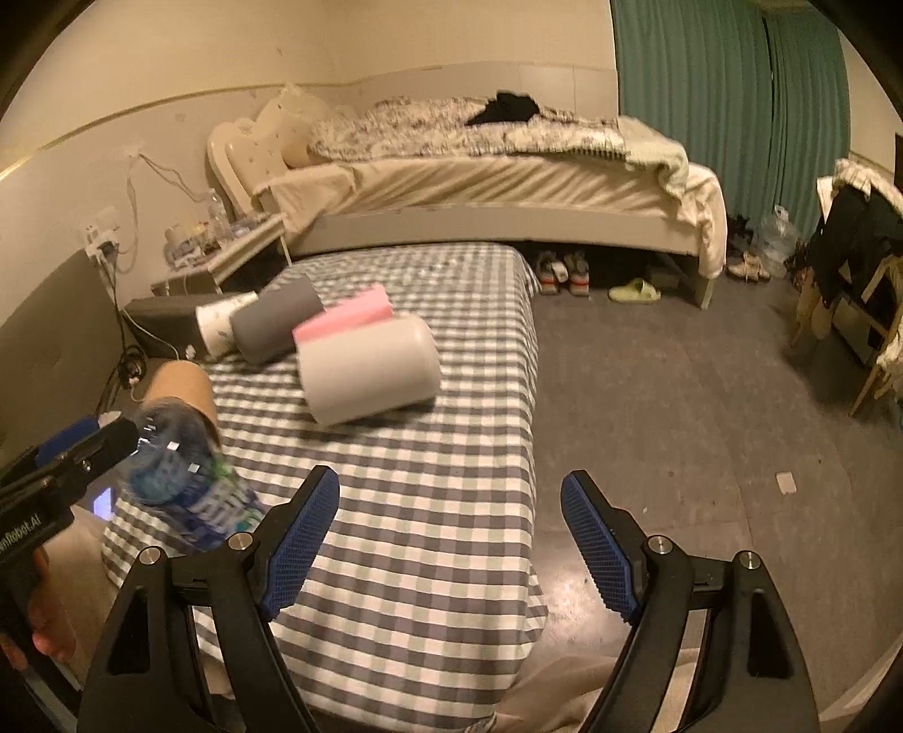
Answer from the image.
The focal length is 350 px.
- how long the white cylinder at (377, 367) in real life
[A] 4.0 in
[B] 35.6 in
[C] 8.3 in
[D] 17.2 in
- A
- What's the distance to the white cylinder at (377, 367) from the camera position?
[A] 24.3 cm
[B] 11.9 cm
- A
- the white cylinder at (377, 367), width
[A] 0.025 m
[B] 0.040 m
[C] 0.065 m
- C
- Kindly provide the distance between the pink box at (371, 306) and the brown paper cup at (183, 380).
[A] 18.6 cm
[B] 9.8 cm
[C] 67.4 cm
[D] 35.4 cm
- A
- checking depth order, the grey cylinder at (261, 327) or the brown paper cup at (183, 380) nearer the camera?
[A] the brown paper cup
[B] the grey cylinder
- A
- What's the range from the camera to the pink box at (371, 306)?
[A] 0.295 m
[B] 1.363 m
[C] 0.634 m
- A
